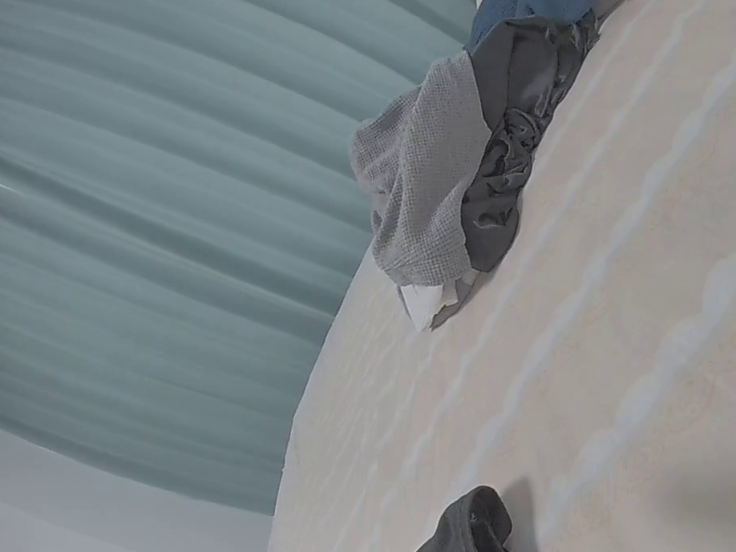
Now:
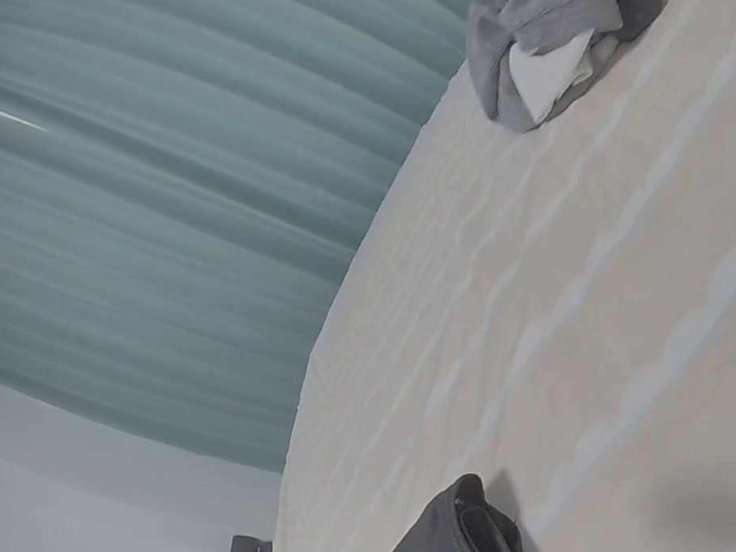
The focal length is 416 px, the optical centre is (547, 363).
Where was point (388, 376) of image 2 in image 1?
[333, 509]
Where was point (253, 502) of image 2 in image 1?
[244, 545]
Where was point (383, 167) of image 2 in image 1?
[357, 236]
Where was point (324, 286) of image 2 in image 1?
[304, 345]
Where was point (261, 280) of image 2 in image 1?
[245, 340]
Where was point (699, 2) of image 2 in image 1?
[532, 258]
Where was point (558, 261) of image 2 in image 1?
[414, 509]
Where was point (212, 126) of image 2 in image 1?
[190, 197]
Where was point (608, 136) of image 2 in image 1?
[453, 397]
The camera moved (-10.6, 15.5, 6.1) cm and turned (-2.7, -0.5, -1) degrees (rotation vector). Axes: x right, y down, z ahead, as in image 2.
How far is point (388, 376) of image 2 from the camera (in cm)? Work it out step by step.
Same point in image 1: (333, 509)
Lens distortion: too large to triangulate
Depth: about 45.9 cm
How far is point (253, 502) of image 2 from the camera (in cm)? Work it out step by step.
Same point in image 1: (244, 545)
Lens distortion: too large to triangulate
Depth: about 208.4 cm
